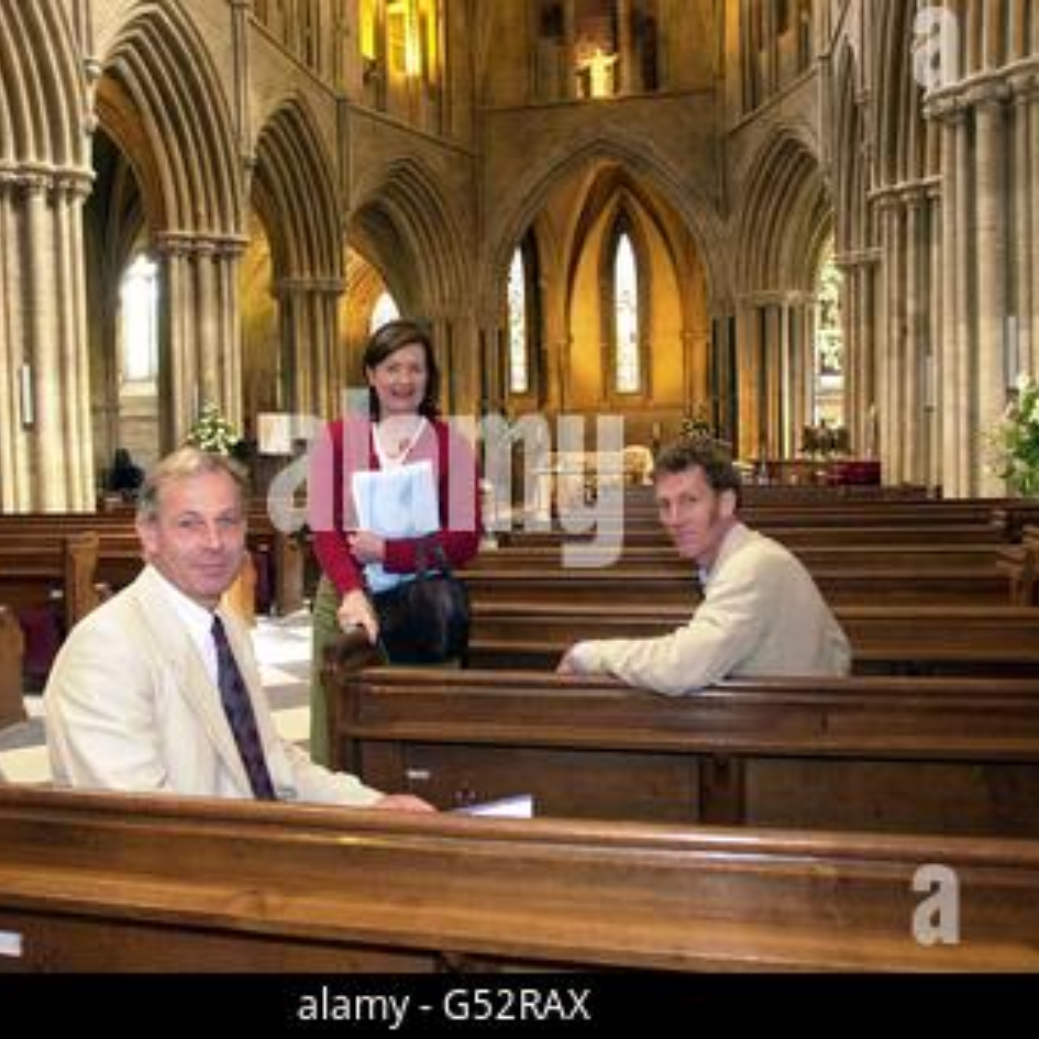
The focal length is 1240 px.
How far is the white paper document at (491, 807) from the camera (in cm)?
251.6
